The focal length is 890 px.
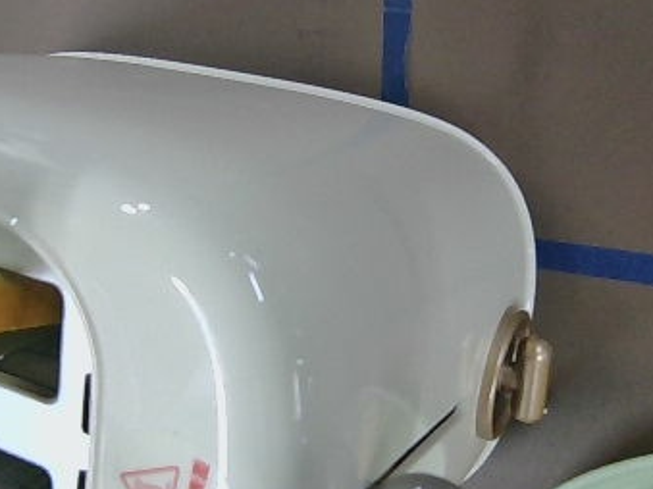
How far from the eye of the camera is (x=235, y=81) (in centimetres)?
30.0

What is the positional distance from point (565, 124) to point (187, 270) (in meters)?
0.166

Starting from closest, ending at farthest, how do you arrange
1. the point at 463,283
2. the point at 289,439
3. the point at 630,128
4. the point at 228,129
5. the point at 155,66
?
the point at 289,439 < the point at 228,129 < the point at 463,283 < the point at 630,128 < the point at 155,66

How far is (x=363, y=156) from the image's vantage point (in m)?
0.212

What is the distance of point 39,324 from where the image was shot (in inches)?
8.08

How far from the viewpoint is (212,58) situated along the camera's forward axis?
1.105 feet

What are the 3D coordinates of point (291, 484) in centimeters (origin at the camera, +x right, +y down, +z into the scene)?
(-0.6, 4.3, 16.0)

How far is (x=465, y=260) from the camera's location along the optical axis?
231mm

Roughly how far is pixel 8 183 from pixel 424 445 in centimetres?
10.9

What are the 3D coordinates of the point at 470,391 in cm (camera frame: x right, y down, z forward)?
(3.8, 3.9, 23.8)

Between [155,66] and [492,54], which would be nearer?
[492,54]

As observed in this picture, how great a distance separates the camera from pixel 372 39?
1.006 feet

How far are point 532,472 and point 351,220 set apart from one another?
0.170 m

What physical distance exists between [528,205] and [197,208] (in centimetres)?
16.2

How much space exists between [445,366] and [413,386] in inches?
0.85

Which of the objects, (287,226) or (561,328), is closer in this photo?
(287,226)

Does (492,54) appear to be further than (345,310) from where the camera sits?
Yes

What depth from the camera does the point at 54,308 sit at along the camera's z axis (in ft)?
0.678

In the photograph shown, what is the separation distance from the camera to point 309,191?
7.30 inches

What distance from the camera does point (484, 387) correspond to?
24.5 cm

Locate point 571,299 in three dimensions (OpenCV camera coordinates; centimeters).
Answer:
(8.1, 1.8, 29.7)

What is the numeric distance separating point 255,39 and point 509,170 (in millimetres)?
105

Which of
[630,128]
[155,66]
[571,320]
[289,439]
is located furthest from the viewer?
[155,66]
